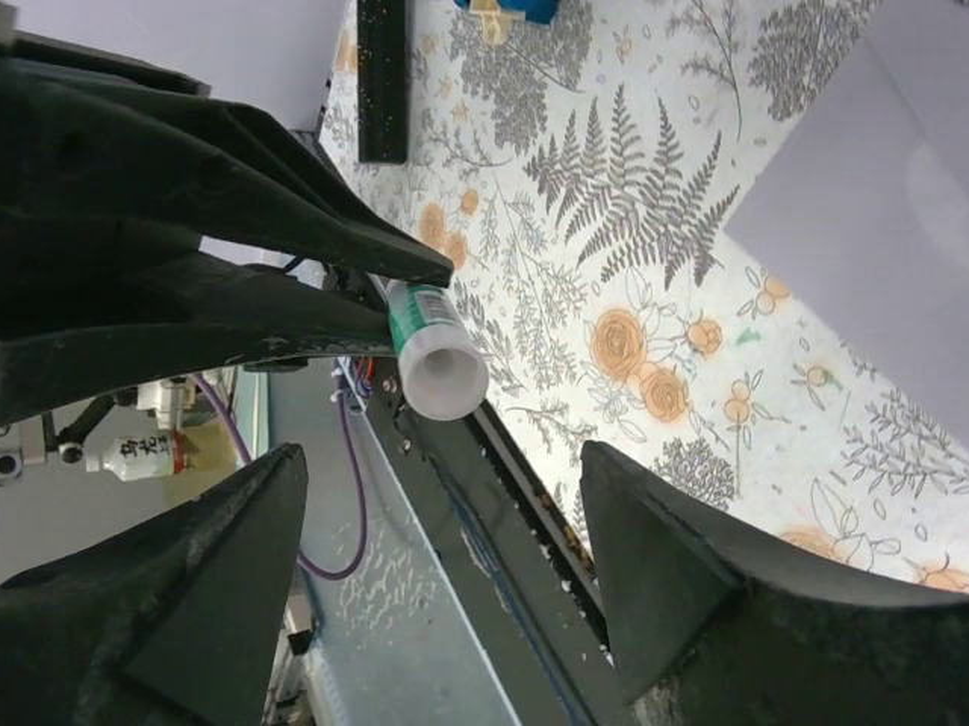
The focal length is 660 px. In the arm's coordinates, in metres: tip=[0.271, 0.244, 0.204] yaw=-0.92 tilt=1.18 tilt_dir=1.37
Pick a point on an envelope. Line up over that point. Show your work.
Envelope: pixel (910, 212)
Spot straight below the gripper: (881, 386)
Gap right in the picture ≈ 0.007 m
Gap up in the picture ≈ 0.066 m
Picture right, in the arm's axes = (cos(yaw), sin(yaw)) = (cos(-0.92), sin(-0.92)) = (0.606, -0.796)
Picture up, in the arm's axes = (-sin(yaw), cos(yaw)) = (0.796, 0.606)
Move = gap right · picture right + gap up · picture up = 0.007 · (0.606, -0.796) + 0.066 · (0.796, 0.606) = (0.057, 0.034) m
New position = tip + move = (0.271, 0.244) + (0.057, 0.034) = (0.328, 0.278) m
Distance to move = √(0.057² + 0.034²) = 0.066 m
Lined up to begin with (within 0.02 m)? 0.066 ≥ 0.02, so no
